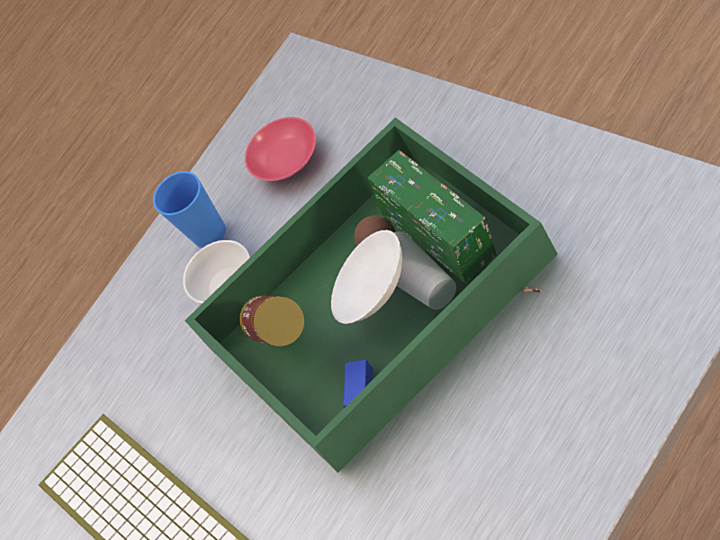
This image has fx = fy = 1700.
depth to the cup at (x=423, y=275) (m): 2.18
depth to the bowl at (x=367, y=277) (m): 2.23
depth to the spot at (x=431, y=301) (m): 2.18
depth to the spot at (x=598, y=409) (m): 2.05
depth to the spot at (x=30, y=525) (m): 2.29
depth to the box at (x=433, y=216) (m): 2.15
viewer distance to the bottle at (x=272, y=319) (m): 2.12
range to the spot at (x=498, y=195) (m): 2.19
